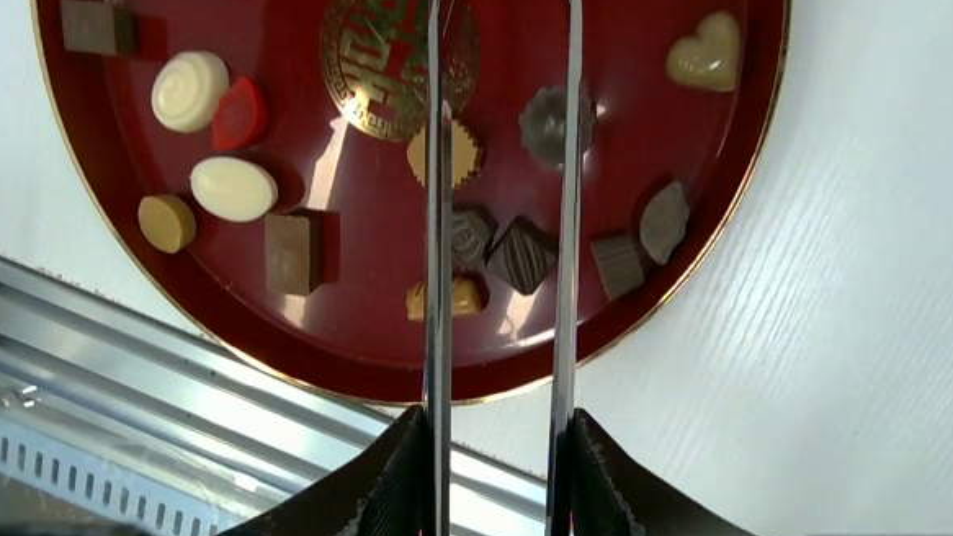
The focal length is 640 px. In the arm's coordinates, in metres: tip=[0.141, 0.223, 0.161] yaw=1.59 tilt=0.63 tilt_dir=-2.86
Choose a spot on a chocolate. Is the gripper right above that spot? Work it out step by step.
Chocolate: pixel (523, 257)
Where the gripper would land: (561, 302)
Offset right in the image: about -0.016 m
Offset up in the image: about 0.021 m
Image right, in the arm's axes = (cos(yaw), sin(yaw)) = (cos(1.59), sin(1.59)) = (-0.019, 1.000)
Image up, in the arm's axes = (-sin(yaw), cos(yaw)) = (-1.000, -0.019)
Move = offset right * image right + offset up * image up = -0.016 * (-0.019, 1.000) + 0.021 * (-1.000, -0.019) = (-0.021, -0.016) m
New position = tip + move = (0.141, 0.223) + (-0.021, -0.016) = (0.120, 0.207) m
Distance to move = sqrt((-0.021)^2 + (-0.016)^2) = 0.026 m
Lined up (within 0.02 m)? 0.026 >= 0.02, so no
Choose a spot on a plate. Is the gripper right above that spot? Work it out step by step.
Plate: pixel (301, 23)
Where the gripper would land: (561, 302)
Offset right in the image: about -0.114 m
Offset up in the image: about 0.115 m
Image right, in the arm's axes = (cos(yaw), sin(yaw)) = (cos(1.59), sin(1.59)) = (-0.019, 1.000)
Image up, in the arm's axes = (-sin(yaw), cos(yaw)) = (-1.000, -0.019)
Move = offset right * image right + offset up * image up = -0.114 * (-0.019, 1.000) + 0.115 * (-1.000, -0.019) = (-0.113, -0.116) m
New position = tip + move = (0.141, 0.223) + (-0.113, -0.116) = (0.028, 0.107) m
Distance to move = sqrt((-0.113)^2 + (-0.116)^2) = 0.162 m
Lined up (within 0.02 m)? 0.162 >= 0.02, so no
